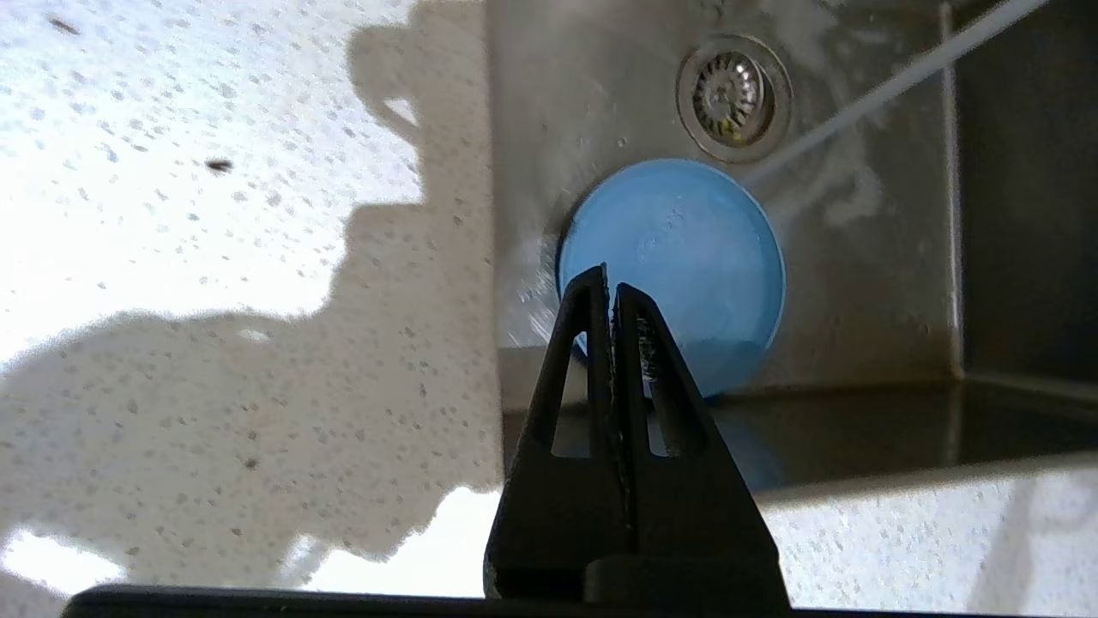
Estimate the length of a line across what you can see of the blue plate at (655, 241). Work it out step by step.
Physical size ~ 19.8 cm
Edge pixels: (590, 194), (776, 330)
Size in the image = sqrt((776 - 590)**2 + (330 - 194)**2) = 230 px
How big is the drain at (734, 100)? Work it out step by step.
Physical size ~ 11.6 cm
Edge pixels: (734, 35), (734, 162)
Size in the image = 162 - 35 = 127 px
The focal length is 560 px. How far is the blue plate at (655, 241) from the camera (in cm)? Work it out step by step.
Distance = focal length * physical size / size in the image = 560 * 19.8 / 230 = 48.2 cm
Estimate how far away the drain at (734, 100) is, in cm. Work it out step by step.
Distance = focal length * physical size / size in the image = 560 * 11.6 / 127 = 51.1 cm
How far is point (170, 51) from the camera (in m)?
0.208
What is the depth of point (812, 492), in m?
0.271
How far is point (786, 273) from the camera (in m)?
0.510
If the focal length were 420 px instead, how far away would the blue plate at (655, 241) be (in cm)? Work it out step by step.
Distance = focal length * physical size / size in the image = 420 * 19.8 / 230 = 36.2 cm
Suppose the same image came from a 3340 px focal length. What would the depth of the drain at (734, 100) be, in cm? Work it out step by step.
Distance = focal length * physical size / size in the image = 3340 * 11.6 / 127 = 305.1 cm
